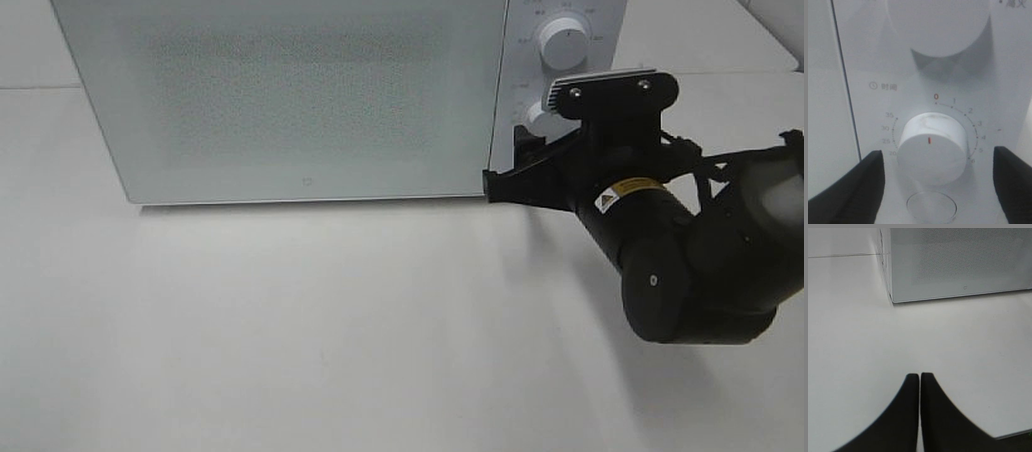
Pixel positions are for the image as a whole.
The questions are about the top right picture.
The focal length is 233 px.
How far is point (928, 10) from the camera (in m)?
0.082
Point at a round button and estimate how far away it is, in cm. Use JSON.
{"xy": [931, 205], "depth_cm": 16.6}
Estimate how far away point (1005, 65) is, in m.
0.108
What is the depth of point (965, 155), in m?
0.117
